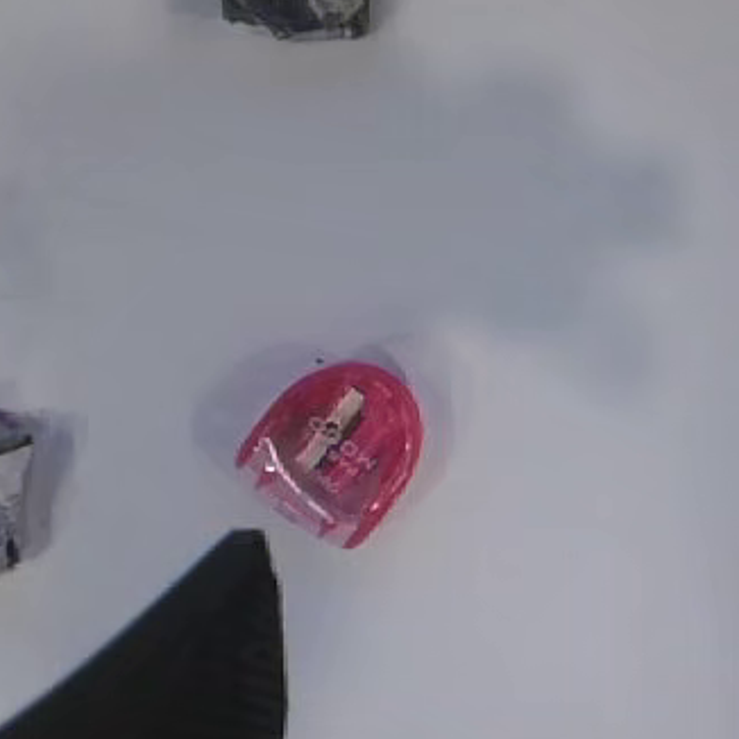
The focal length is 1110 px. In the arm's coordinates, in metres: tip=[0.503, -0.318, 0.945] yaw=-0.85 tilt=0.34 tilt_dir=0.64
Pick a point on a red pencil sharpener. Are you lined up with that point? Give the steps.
Red pencil sharpener: at (334, 447)
Where the gripper would land: (487, 370)
Offset right in the image ~ -0.036 m
Offset up in the image ~ -0.016 m
Image right, in the arm's axes = (cos(yaw), sin(yaw)) = (cos(-0.85), sin(-0.85)) = (0.660, -0.751)
Image up, in the arm's axes = (-sin(yaw), cos(yaw)) = (0.751, 0.660)
Move = offset right * image right + offset up * image up = -0.036 * (0.660, -0.751) + (-0.016) * (0.751, 0.660) = (-0.036, 0.016) m
New position = tip + move = (0.503, -0.318) + (-0.036, 0.016) = (0.467, -0.302) m
Distance to move = sqrt((-0.036)**2 + 0.016**2) = 0.039 m
Lined up (within 0.02 m)? 0.039 >= 0.02, so no
